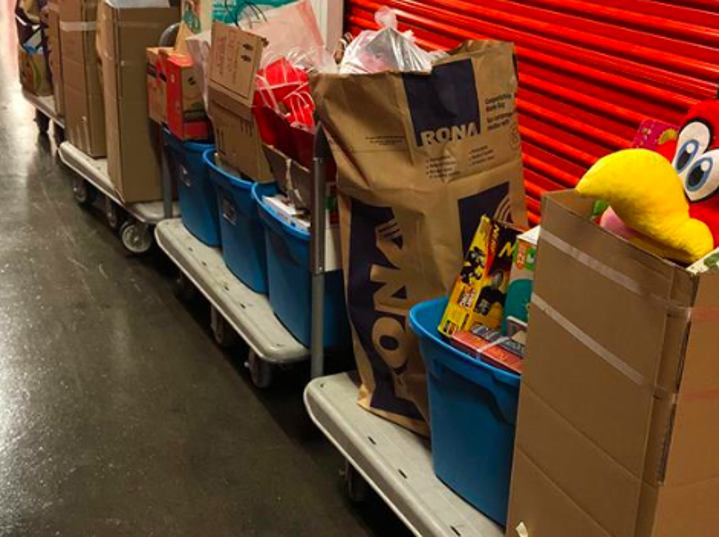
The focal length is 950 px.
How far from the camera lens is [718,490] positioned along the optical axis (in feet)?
4.80

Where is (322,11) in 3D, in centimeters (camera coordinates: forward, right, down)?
(461, -18, -126)

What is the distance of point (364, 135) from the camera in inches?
84.7

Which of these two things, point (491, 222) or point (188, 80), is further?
point (188, 80)

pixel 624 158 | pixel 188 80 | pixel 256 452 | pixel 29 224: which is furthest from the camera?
pixel 29 224

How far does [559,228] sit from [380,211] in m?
0.75

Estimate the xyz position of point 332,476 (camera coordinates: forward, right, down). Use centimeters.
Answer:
(262, -7, 57)

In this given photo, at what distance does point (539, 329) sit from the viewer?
1.64m

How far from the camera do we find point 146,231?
4.09 meters

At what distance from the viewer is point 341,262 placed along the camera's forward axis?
8.46 ft

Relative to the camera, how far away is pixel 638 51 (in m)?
2.84

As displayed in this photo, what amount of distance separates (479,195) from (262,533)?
984 mm

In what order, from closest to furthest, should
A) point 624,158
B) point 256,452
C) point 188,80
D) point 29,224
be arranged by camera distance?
point 624,158 < point 256,452 < point 188,80 < point 29,224

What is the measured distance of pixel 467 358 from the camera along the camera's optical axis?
194 centimetres

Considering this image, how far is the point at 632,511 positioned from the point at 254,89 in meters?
1.81

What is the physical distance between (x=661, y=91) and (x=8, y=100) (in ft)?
17.6

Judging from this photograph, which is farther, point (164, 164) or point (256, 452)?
point (164, 164)

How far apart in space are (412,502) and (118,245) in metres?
2.56

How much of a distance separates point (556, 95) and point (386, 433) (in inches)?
58.0

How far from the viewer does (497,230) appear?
212cm

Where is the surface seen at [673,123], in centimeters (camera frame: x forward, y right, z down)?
(277, 94, -43)

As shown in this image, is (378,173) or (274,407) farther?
(274,407)

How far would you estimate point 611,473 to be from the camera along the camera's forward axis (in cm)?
149
